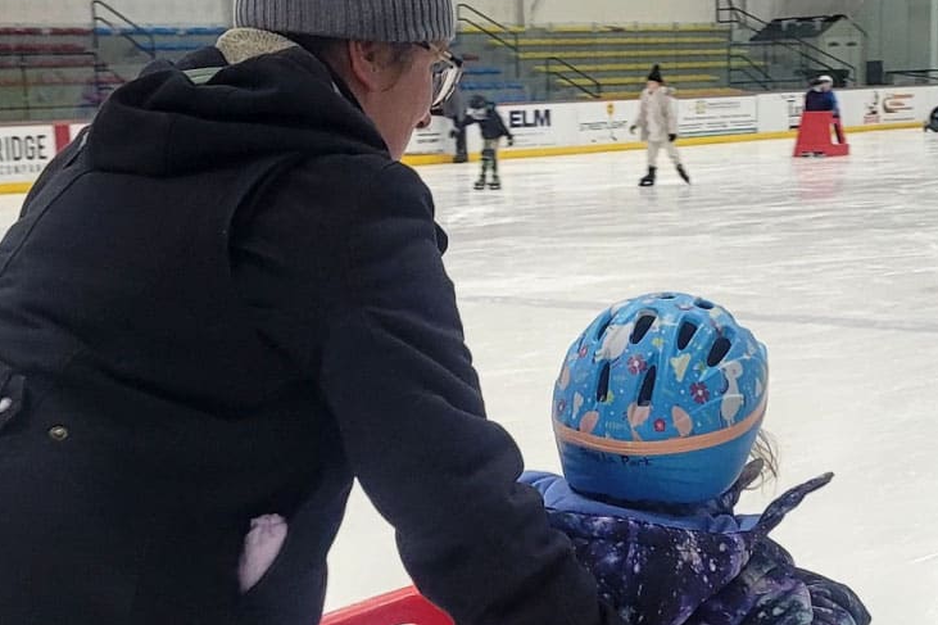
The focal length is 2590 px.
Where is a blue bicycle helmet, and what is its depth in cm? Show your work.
Pixel: (660, 403)
Edges: (578, 492), (737, 320)
Apparent size = sqrt((737 - 578)^2 + (492 - 320)^2) = 234 px
True size ≈ 24.5 cm
Depth = focal length * true size / apparent size = 2590 * 24.5 / 234 = 271.2 cm
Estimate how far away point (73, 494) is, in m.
2.403
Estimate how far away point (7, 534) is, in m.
2.397
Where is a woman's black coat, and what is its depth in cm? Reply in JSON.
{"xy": [105, 555], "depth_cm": 239.8}
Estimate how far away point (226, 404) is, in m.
2.425
